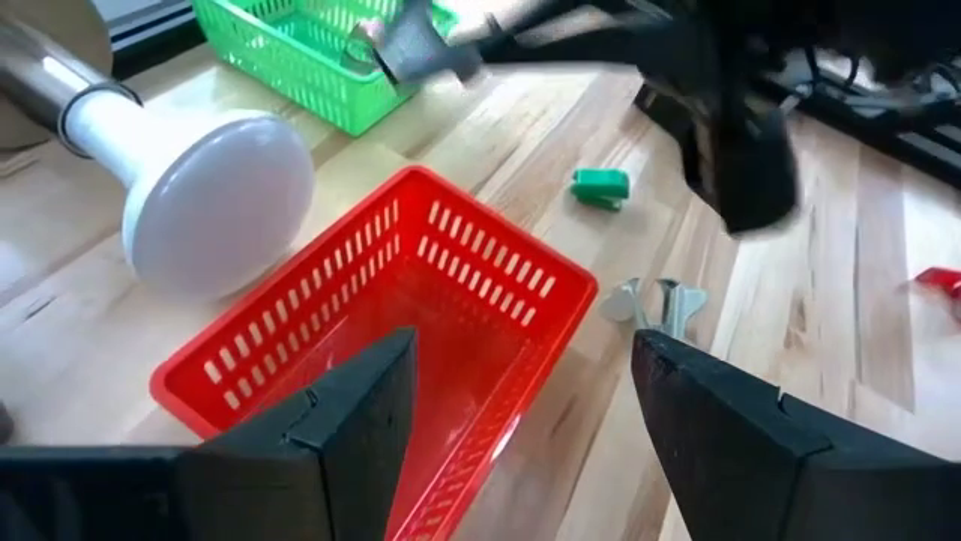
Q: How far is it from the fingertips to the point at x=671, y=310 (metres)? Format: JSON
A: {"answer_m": 0.199}
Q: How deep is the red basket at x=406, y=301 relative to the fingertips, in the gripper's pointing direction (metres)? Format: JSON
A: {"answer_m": 0.150}
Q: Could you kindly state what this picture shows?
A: The picture shows a wooden work surface with plastic baskets, a lamp and small items, seen from between the dark jaws of a gripper.
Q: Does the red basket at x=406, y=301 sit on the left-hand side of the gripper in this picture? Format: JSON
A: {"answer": true}
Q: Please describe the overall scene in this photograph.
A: Two plastic baskets, one red and one green, rest on a light wooden surface along with a lamp and several small objects. Dark gripper jaws extend into the view from the bottom, and another black mechanical device is visible at the upper right.
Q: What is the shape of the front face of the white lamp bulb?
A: The front face of the bulb is round.
